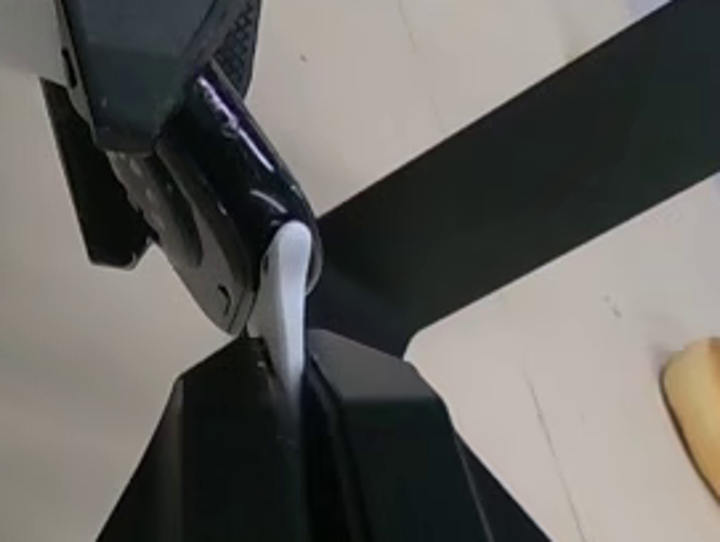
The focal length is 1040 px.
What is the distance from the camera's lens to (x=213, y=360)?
3.24 inches

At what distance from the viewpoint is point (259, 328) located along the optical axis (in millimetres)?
89

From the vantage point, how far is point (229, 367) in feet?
0.267

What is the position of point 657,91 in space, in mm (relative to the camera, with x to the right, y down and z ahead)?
(60, -37, 228)

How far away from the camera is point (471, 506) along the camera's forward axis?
70 mm

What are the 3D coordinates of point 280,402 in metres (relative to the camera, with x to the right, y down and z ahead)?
(-0.006, 0.010, 0.079)

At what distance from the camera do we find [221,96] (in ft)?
0.302

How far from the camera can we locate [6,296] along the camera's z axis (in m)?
0.204

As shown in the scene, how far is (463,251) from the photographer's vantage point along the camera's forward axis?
26.5 centimetres

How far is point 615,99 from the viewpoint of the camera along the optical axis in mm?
230

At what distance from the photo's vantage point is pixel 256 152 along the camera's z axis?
0.093 metres
